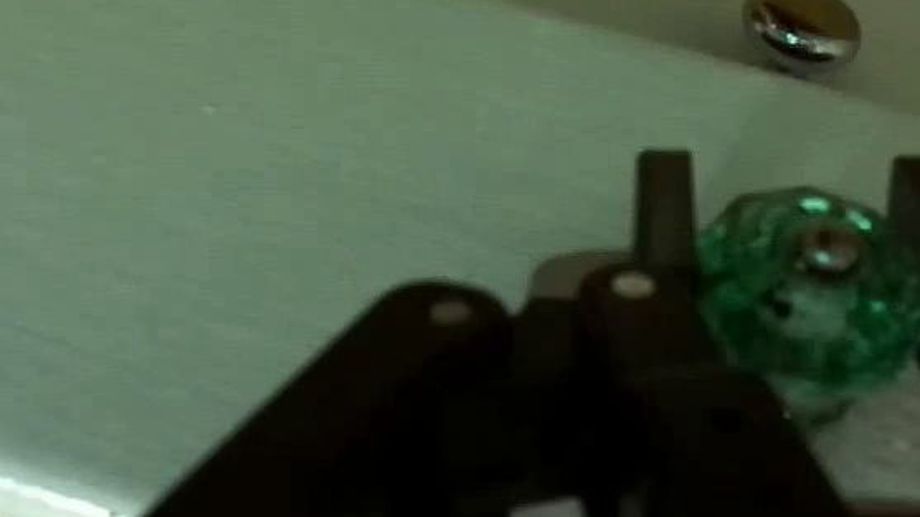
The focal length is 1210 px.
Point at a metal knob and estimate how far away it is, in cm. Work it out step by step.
Pixel: (800, 25)
Edge pixels: (747, 28), (859, 28)
Size in the image = 859 - 747 = 112 px
True size ~ 2.8 cm
Distance from the camera = focal length * true size / size in the image = 1210 * 2.8 / 112 = 30.2 cm
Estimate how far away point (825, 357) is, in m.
0.14
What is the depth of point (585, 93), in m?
0.20
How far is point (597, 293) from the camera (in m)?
0.13
